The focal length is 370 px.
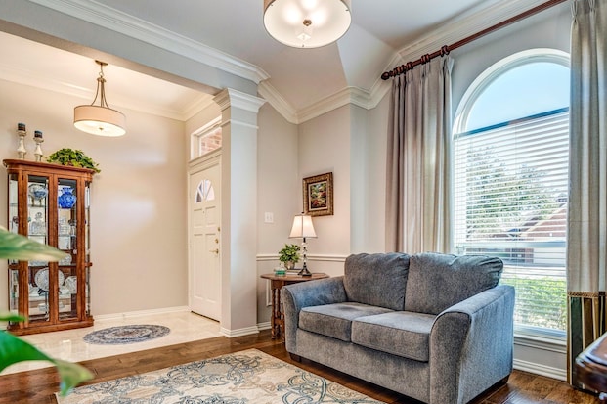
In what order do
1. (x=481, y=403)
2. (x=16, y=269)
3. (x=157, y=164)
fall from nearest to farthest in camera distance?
(x=481, y=403) < (x=16, y=269) < (x=157, y=164)

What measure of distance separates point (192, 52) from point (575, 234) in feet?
11.6

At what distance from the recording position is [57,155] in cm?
424

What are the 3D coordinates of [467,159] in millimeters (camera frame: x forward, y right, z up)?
(3249, 1452, 372)

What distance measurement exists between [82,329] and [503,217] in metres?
4.49

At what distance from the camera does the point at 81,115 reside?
3646mm

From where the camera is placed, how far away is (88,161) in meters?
4.44

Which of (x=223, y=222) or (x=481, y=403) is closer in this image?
(x=481, y=403)

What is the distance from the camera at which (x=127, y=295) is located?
4772mm

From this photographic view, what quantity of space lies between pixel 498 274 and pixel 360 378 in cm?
118

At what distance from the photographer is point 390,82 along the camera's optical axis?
3.83 metres

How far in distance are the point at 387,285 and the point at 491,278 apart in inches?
31.3

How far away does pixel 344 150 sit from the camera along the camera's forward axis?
157 inches

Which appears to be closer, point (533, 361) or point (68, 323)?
point (533, 361)

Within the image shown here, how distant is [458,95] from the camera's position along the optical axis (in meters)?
3.27

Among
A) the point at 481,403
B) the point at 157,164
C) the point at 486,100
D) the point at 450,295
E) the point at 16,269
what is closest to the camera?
the point at 481,403

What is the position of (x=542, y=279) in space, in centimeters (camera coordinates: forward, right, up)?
(274, 178, -57)

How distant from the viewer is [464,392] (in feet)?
6.77

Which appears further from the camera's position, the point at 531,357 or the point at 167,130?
the point at 167,130

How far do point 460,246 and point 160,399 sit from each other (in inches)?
103

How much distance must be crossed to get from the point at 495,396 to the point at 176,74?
3612 mm

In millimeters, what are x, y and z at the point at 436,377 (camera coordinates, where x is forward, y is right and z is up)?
(2042, 737, -970)

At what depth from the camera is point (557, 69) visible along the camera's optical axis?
2.76 meters
